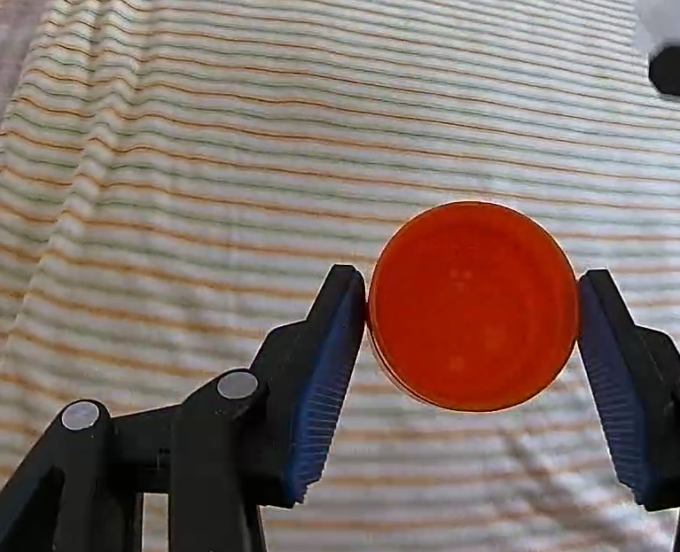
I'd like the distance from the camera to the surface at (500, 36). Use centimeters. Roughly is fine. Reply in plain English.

That's 28cm.

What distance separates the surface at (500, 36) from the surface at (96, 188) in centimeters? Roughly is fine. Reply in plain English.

Roughly 23cm in a straight line.

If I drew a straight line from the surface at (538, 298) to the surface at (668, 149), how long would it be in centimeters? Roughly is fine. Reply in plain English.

Looks like 23cm.

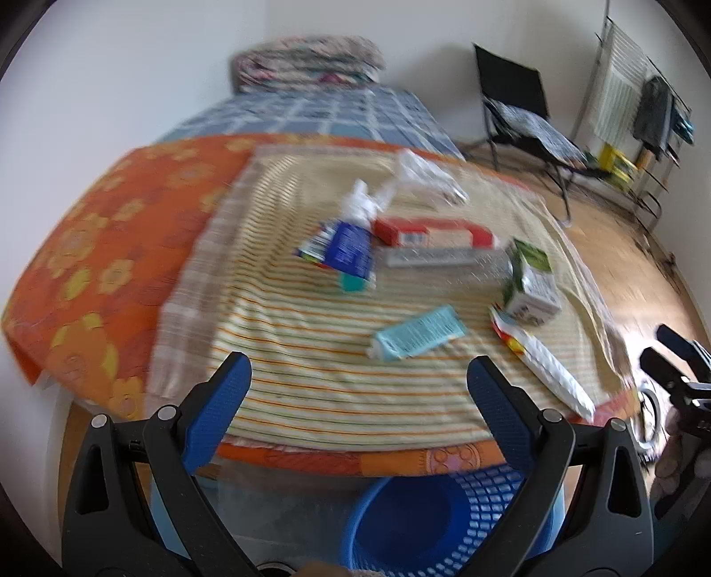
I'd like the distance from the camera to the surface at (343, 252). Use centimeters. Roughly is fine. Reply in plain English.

That's 25cm.

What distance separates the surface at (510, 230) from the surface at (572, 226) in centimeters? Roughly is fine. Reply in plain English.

Roughly 124cm in a straight line.

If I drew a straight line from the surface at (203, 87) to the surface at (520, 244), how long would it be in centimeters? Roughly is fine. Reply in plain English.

Looks like 127cm.

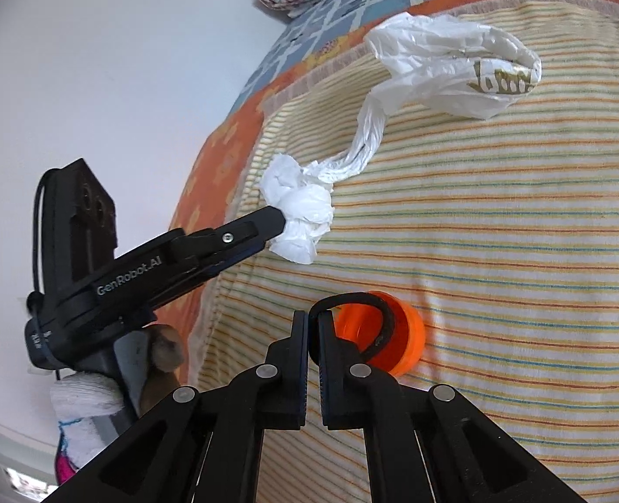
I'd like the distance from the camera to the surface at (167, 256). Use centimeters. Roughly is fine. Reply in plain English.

That's 10cm.

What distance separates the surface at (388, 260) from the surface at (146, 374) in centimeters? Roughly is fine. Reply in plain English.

Roughly 16cm in a straight line.

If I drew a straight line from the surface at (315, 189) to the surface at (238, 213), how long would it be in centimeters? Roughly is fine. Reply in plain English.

Looks like 16cm.

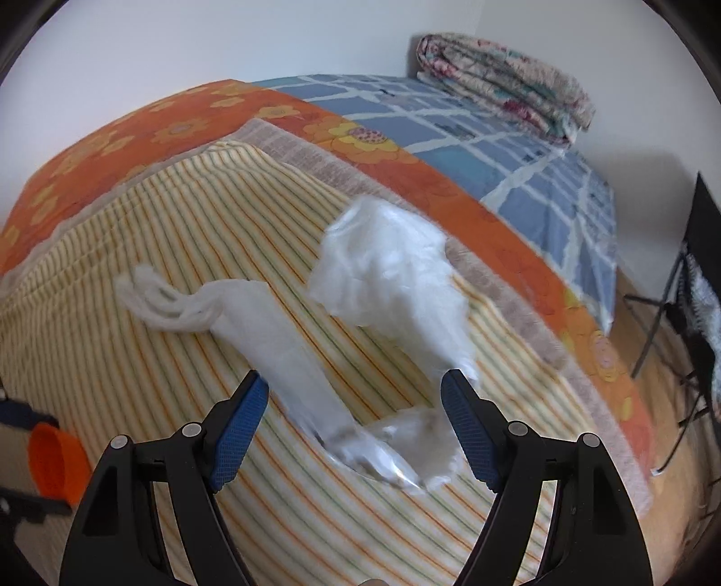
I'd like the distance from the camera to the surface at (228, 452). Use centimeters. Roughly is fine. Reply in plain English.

That's 7cm.

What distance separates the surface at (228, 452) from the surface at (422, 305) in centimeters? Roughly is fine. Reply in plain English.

Roughly 9cm in a straight line.

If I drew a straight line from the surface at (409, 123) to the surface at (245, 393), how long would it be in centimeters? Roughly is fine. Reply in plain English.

Looks like 57cm.

